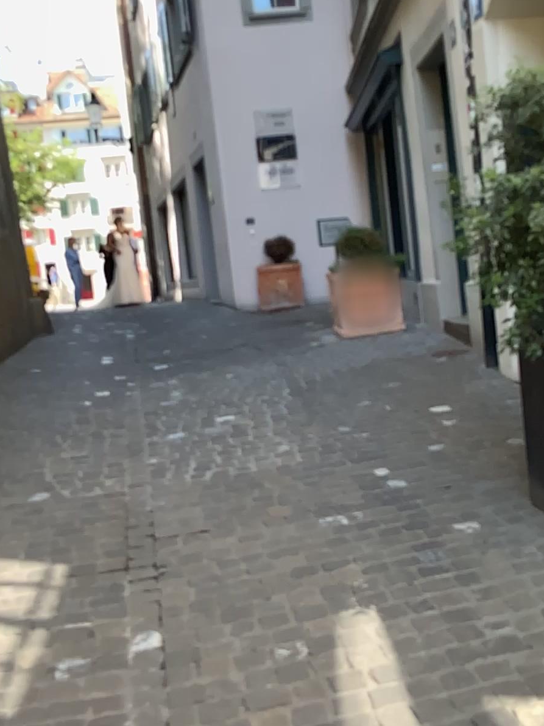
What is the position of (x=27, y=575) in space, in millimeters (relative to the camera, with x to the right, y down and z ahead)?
(-861, 751, 3477)

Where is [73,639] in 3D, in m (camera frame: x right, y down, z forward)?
(-0.59, 0.83, 2.95)

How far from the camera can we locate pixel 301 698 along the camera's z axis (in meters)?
2.48

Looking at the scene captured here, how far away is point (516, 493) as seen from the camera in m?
3.75

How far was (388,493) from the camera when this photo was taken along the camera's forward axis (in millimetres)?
3970

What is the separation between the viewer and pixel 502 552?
3184 millimetres

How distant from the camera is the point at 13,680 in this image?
2.73 m

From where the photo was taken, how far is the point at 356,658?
2.63 meters

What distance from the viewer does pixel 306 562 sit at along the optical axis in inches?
133

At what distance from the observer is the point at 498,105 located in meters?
3.32

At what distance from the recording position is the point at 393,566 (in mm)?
3212

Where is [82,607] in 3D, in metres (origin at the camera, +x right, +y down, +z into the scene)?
(-0.61, 0.79, 3.18)
